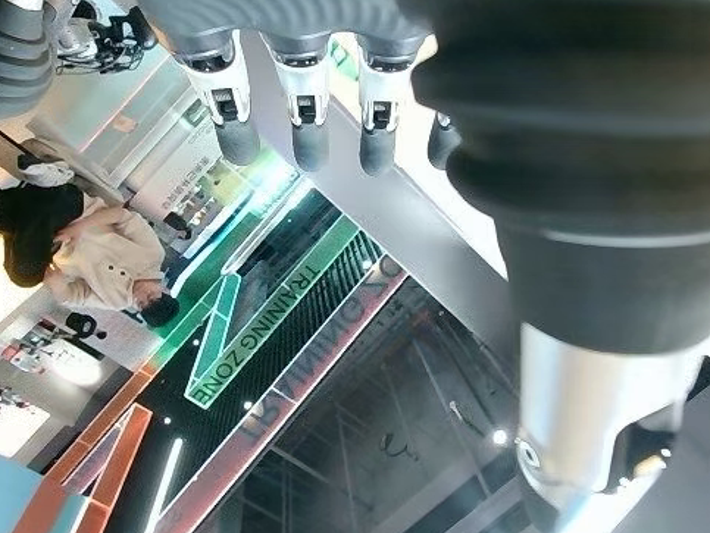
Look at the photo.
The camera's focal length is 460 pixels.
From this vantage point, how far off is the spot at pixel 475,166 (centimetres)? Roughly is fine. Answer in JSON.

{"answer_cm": 7}

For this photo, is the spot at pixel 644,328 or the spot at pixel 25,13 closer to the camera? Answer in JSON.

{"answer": "spot at pixel 644,328"}

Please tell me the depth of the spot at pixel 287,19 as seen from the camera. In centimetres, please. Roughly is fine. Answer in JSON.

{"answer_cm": 8}

